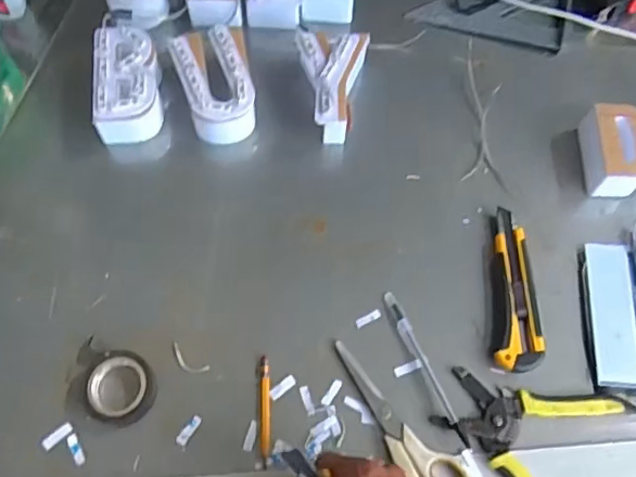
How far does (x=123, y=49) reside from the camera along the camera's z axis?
2.079ft

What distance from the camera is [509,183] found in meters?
0.628

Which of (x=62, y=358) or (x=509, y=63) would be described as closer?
(x=62, y=358)

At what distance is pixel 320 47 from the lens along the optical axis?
25.18 inches

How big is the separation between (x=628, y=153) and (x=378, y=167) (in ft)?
0.796

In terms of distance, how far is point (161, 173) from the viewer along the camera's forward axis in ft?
2.112

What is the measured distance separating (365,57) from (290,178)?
16.3 cm

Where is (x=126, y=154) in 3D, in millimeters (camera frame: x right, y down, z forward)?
(-199, -87, 653)

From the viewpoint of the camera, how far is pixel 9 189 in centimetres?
62.0

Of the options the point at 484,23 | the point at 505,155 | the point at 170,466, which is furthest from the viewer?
the point at 484,23

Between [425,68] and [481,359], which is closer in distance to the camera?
[481,359]

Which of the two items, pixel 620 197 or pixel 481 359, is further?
pixel 620 197

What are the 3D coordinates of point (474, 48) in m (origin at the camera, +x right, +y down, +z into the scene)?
(0.174, -0.211, 0.698)

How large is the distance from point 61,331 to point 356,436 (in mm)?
274

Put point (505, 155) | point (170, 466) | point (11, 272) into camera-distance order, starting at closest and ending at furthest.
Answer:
point (170, 466), point (11, 272), point (505, 155)

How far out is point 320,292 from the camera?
1.960 feet

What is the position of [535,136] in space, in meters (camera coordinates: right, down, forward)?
(0.225, -0.106, 0.649)

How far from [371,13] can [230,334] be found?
1.326 ft

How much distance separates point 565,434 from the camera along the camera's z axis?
535mm

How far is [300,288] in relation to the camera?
1.953ft

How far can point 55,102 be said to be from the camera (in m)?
0.668

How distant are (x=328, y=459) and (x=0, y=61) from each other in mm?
493

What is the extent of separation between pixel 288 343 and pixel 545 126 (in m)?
0.348
